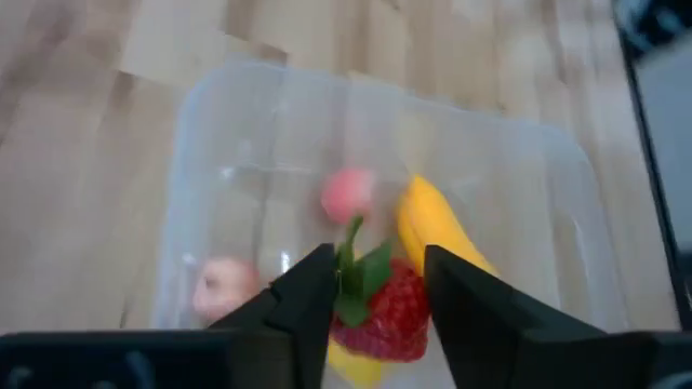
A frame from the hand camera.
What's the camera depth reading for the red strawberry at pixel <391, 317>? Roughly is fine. Close to 11 cm.
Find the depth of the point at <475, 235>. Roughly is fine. I'd estimate 24 cm.
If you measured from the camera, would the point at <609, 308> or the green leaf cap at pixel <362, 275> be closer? The green leaf cap at pixel <362, 275>, I think.
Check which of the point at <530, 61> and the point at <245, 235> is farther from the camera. The point at <530, 61>.
